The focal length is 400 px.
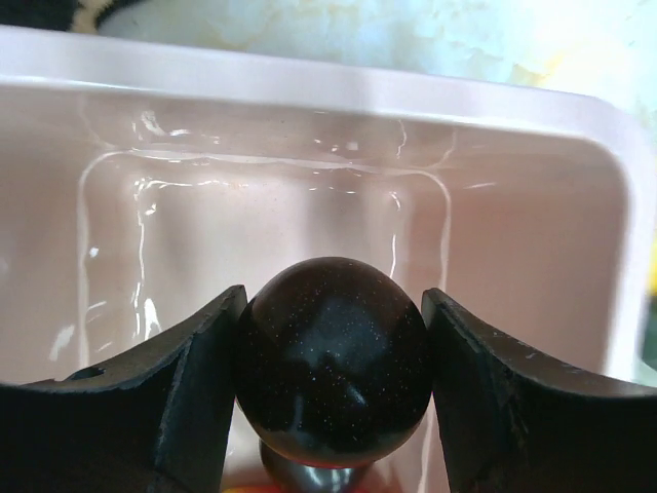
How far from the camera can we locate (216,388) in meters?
0.107

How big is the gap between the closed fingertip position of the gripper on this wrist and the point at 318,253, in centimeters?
9.7

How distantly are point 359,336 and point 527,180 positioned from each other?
86 millimetres

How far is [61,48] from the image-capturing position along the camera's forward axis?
93 millimetres

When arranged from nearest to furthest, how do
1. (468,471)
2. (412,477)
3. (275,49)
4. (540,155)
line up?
1. (468,471)
2. (540,155)
3. (275,49)
4. (412,477)

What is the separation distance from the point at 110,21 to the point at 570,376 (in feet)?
0.832

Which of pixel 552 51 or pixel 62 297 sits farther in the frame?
pixel 552 51

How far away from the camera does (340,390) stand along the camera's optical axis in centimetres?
9.8

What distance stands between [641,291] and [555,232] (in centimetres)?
2.9

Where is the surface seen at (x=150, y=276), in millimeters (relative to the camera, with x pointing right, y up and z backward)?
(-104, -17, -227)

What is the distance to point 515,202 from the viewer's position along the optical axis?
151mm

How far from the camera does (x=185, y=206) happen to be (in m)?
0.225

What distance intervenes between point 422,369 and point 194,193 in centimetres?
16.7

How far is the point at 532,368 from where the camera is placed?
7.7cm

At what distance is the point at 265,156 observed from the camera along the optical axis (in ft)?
0.729

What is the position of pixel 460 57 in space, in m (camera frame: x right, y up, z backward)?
(0.077, 0.116, -0.243)

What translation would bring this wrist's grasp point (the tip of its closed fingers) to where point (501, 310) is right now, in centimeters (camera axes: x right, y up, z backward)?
(6.6, -0.6, -1.0)

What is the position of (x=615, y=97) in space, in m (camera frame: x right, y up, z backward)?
(0.188, 0.100, -0.265)

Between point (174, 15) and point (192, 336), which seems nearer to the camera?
point (192, 336)

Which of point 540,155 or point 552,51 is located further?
point 552,51

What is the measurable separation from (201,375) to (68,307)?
15.0 cm

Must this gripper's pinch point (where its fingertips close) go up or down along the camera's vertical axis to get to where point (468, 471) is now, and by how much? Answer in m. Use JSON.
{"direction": "down", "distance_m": 0.035}

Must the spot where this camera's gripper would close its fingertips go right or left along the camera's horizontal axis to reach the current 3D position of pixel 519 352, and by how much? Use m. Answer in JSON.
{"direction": "right", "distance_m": 0.040}

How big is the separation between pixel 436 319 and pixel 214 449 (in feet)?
0.240

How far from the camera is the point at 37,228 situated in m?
0.178

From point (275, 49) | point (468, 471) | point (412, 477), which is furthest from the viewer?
point (412, 477)

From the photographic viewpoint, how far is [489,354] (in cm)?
8.6
